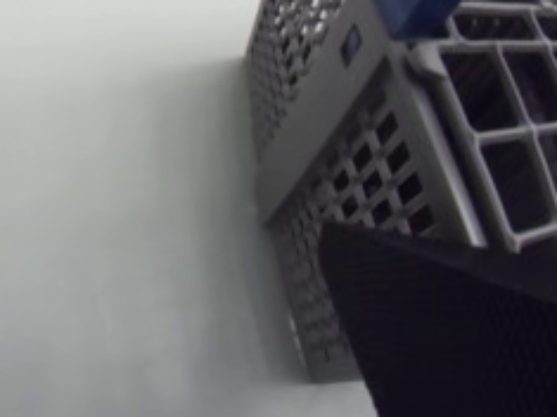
**How far away does the spot at <389, 41> sit from the point where this was shot?
A. 0.107 meters B. 0.018 meters C. 0.059 meters D. 0.033 meters**
A

**Answer this for the image: the spot at <41, 60> closer to the camera than the spot at <413, 366>?
A. Yes B. No**
B

**distance from the spot at <41, 60> to the spot at <389, 41>?
A. 0.416 meters B. 0.258 meters C. 0.160 meters**
C

**Tell me how far into the scene the spot at <143, 27> sits, measured from the camera.
A. 0.126 meters B. 0.223 meters**
B

